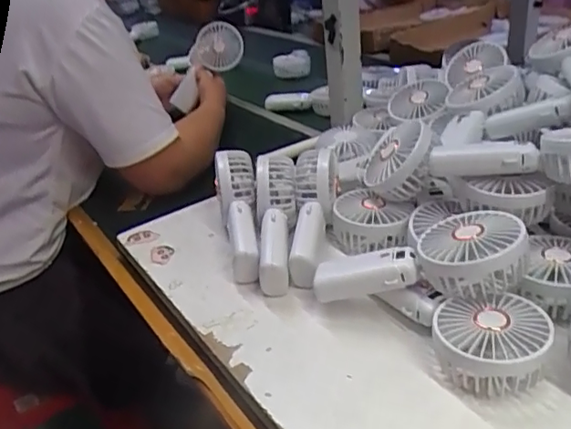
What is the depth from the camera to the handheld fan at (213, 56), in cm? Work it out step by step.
Edges: (227, 22), (184, 114)
Physical span across the view ≈ 19.0 cm
Span in pixels = √((227 - 184)² + (114 - 22)²) = 102 px
Focal length ≈ 550 px
Distance from the camera = focal length · physical span / span in pixels = 550 · 19.0 / 102 = 102.5 cm
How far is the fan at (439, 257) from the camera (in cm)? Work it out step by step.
Edges: (316, 267), (526, 258)
Physical span across the view ≈ 18.3 cm
Span in pixels = √((526 - 316)² + (267 - 258)²) = 210 px
Distance from the camera = focal length · physical span / span in pixels = 550 · 18.3 / 210 = 47.9 cm
